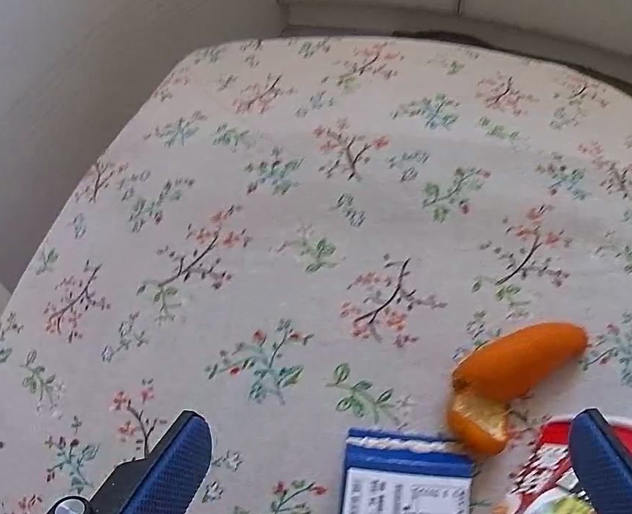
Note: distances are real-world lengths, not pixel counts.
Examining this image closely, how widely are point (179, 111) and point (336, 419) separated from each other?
0.298 metres

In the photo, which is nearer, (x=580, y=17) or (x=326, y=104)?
(x=326, y=104)

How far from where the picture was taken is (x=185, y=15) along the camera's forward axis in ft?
2.091

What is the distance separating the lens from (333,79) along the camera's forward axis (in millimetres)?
362

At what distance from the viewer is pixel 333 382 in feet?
0.738

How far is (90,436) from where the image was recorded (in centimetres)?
21.8

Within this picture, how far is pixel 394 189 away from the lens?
287 millimetres

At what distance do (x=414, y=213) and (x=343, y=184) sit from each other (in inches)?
1.99

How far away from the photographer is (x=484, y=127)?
31.6 centimetres

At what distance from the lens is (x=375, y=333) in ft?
0.781

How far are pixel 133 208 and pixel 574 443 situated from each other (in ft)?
1.011

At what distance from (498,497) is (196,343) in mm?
179

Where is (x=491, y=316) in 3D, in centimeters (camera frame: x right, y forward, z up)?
(9.7, 23.5, -3.3)

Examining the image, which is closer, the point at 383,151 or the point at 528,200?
the point at 528,200

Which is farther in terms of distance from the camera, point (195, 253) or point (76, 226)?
point (76, 226)

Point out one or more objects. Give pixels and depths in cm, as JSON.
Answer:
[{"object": "floral tablecloth", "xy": [319, 197], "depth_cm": 29.0}]

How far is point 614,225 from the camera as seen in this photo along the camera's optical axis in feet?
0.855

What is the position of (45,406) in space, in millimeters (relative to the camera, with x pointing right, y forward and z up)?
(-171, 230, -85)
